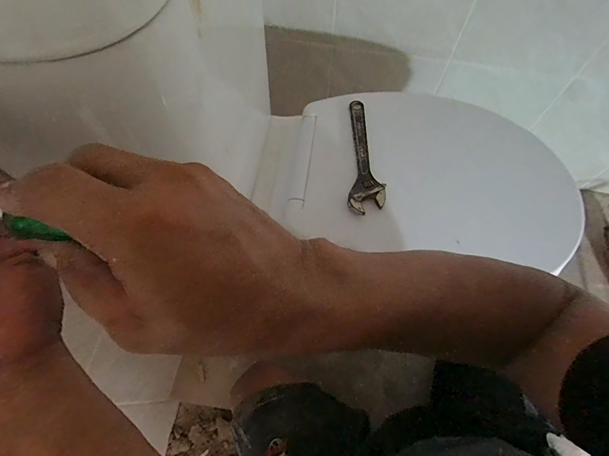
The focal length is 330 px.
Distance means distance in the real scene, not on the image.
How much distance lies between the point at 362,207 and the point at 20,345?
0.351m

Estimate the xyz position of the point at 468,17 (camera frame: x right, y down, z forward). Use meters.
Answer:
(0.297, -0.382, 0.601)

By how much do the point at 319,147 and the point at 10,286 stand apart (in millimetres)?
391

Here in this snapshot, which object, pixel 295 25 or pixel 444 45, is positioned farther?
pixel 295 25

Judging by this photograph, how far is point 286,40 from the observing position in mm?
759

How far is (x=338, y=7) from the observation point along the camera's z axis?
0.637 metres

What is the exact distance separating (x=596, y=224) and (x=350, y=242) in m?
0.792

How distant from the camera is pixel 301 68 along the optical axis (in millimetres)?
793

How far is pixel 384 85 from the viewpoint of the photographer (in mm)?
737

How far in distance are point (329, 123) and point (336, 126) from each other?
0.035 ft

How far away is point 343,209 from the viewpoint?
0.442 metres

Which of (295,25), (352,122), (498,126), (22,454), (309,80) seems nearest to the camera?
(22,454)

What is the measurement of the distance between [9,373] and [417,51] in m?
0.756

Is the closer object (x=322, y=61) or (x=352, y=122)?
(x=352, y=122)

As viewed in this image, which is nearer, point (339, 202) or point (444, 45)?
point (339, 202)

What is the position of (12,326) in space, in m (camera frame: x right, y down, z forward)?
(-0.149, 0.050, 0.169)

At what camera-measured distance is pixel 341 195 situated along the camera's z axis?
45.1cm

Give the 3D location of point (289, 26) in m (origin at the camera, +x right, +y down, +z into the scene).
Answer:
(-0.032, -0.445, 0.733)

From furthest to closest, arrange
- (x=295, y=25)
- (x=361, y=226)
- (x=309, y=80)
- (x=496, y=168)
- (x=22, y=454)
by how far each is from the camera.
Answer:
(x=309, y=80) > (x=295, y=25) > (x=496, y=168) > (x=361, y=226) > (x=22, y=454)

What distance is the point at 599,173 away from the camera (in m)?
0.914

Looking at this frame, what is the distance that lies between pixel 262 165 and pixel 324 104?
0.135 metres

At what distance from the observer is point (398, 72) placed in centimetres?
71.2

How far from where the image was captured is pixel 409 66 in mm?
697
